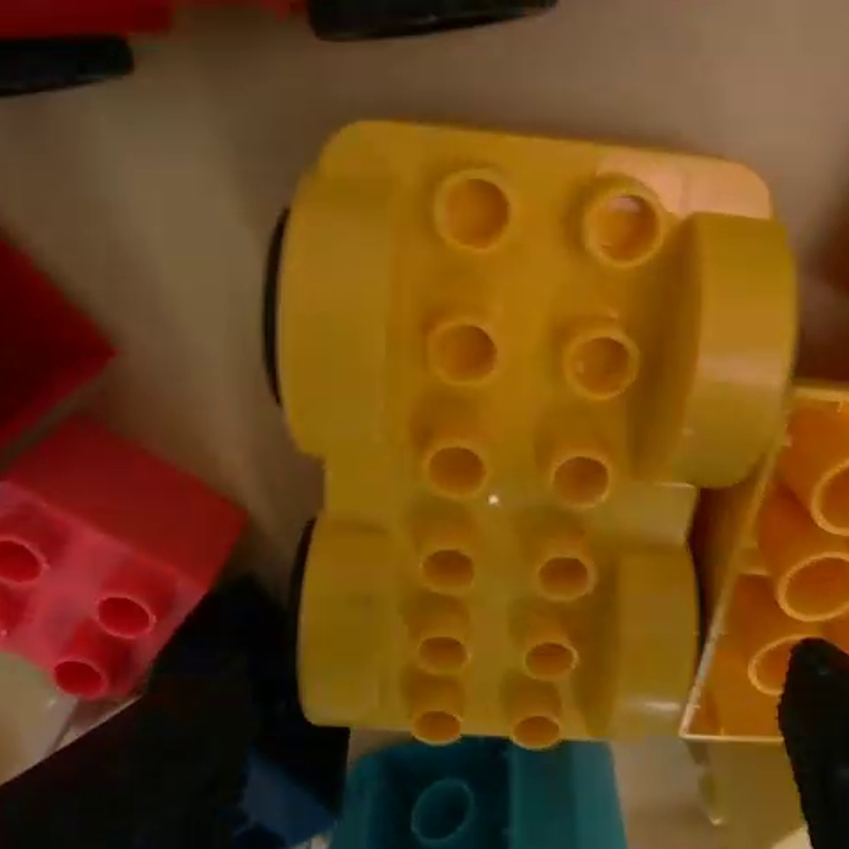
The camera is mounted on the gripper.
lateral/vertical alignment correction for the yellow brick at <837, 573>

46 mm to the right, 10 mm up

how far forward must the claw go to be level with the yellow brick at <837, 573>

10 mm

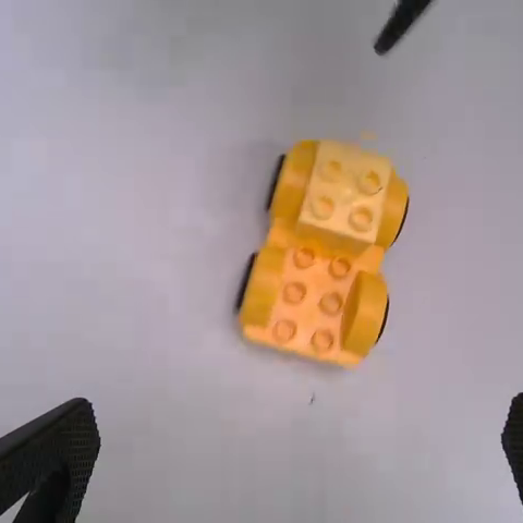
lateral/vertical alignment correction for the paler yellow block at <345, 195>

17 mm to the right, 25 mm up

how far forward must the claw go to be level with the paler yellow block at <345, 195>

89 mm

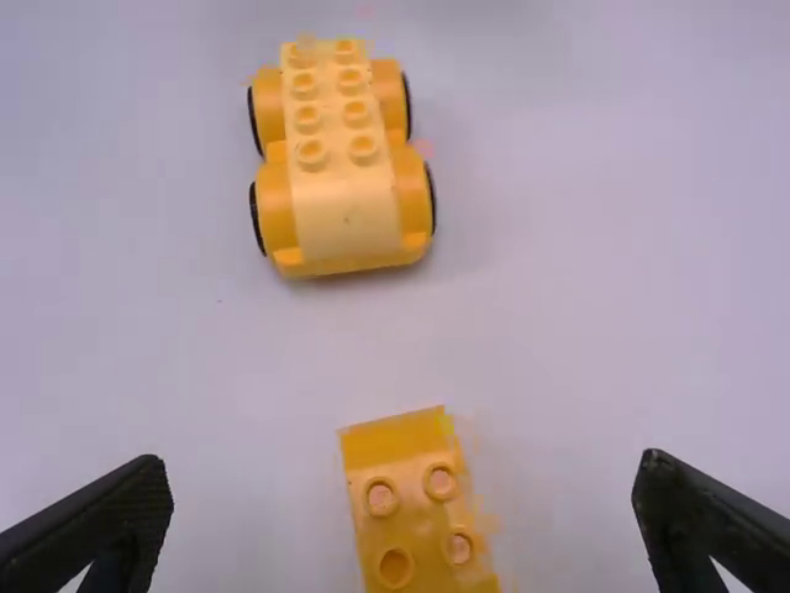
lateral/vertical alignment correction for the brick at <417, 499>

4 mm to the right, 20 mm down

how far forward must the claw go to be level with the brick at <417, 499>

13 mm

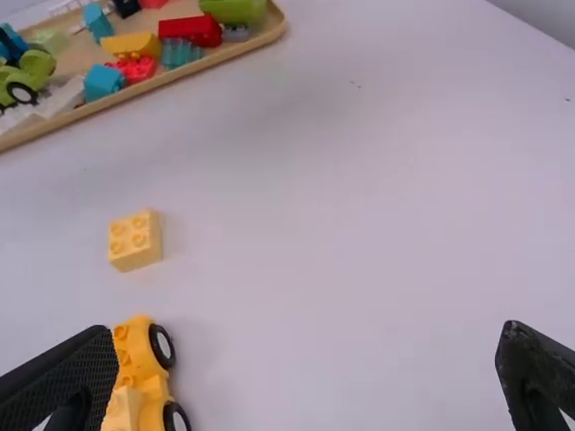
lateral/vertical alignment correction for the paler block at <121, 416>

88 mm to the left, 104 mm down

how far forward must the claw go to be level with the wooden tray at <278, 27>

406 mm

